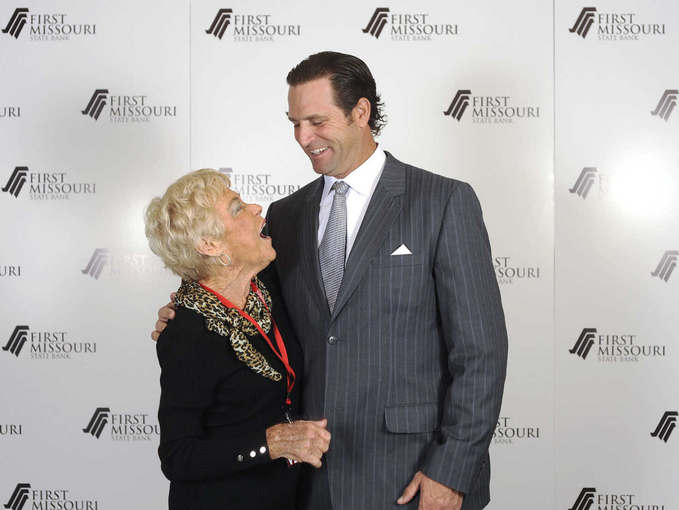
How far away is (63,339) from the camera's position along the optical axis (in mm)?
3433

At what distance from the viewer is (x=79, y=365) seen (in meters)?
3.44

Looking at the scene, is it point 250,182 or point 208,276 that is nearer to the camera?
point 208,276

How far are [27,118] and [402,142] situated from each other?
201 centimetres

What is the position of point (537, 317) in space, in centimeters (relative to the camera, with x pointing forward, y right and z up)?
(337, 104, -33)

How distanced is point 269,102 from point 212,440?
2.18 m

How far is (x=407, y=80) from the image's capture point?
337 centimetres

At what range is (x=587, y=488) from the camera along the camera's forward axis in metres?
3.37

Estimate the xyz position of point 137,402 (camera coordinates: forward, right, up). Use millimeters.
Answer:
(3427, -1083, -787)

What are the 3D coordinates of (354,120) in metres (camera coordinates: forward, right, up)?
(2.03, 0.05, 0.42)

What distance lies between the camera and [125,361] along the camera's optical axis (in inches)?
135

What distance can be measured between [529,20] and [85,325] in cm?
284

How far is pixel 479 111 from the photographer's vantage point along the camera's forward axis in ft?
11.0

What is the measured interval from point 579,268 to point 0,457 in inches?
128

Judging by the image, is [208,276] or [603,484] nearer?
[208,276]

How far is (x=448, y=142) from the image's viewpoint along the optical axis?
133 inches

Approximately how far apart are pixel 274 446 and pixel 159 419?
0.99 feet

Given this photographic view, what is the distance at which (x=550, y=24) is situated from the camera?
3.34 metres

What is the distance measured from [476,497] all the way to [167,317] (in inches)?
41.4

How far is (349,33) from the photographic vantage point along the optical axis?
337cm

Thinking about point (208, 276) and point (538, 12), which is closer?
point (208, 276)
